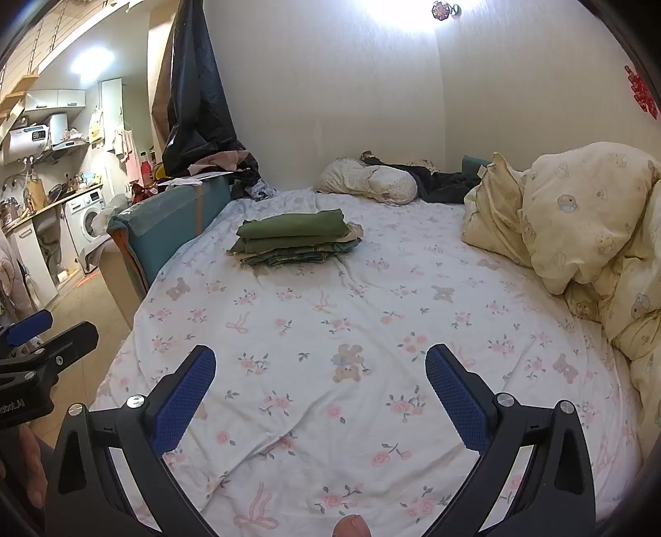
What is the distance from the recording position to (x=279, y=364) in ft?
1.23

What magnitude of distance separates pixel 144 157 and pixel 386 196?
1.29 meters

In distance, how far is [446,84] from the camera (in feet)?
4.06

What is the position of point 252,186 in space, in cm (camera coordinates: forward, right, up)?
(136.1, -39.6, 50.3)

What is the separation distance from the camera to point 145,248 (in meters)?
0.52

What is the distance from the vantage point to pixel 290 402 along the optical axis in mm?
311

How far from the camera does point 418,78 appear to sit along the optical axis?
127.4 centimetres

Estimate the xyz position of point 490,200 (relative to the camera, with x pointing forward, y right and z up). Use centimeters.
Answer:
(57.2, 47.0, 20.7)

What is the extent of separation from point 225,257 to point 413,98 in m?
1.62

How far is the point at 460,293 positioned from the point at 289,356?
0.37 metres

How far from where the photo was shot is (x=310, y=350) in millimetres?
398

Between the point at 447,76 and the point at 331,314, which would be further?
the point at 447,76

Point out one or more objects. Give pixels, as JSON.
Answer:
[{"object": "cream duvet", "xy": [587, 231]}]

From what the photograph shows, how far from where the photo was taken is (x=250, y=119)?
4.542 ft

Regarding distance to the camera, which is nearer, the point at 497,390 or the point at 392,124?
the point at 497,390

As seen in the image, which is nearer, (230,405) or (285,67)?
(230,405)

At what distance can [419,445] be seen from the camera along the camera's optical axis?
233 millimetres

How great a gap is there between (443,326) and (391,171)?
101.0 cm
